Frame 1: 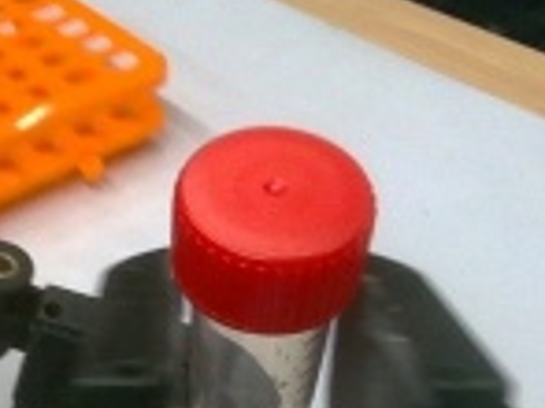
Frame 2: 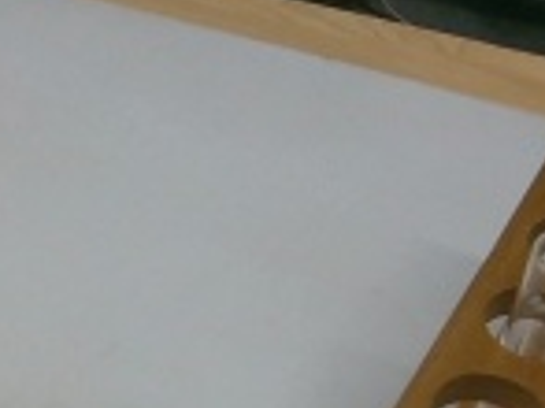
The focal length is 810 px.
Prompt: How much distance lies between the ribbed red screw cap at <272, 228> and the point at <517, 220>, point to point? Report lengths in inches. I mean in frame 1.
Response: About 12.8 inches.

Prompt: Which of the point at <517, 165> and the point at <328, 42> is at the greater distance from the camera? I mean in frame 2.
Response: It would be the point at <328, 42>.

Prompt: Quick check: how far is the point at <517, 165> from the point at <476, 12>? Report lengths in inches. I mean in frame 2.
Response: Somewhere around 64.2 inches.

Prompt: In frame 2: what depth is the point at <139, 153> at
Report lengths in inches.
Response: Estimated at 14.9 inches.

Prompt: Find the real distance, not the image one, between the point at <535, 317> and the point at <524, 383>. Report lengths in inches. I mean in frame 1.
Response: Approximately 1.4 inches.

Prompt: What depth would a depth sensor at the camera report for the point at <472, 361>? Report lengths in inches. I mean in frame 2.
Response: It's roughly 6.6 inches from the lens.

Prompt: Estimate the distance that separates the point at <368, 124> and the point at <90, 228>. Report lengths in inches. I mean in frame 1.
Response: The distance is about 6.3 inches.

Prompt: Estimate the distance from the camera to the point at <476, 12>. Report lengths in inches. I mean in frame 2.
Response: 75.4 inches from the camera.

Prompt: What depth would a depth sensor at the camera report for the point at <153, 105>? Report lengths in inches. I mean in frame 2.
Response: 16.3 inches or so.

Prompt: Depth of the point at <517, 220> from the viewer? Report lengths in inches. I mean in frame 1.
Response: It's about 14.9 inches away.

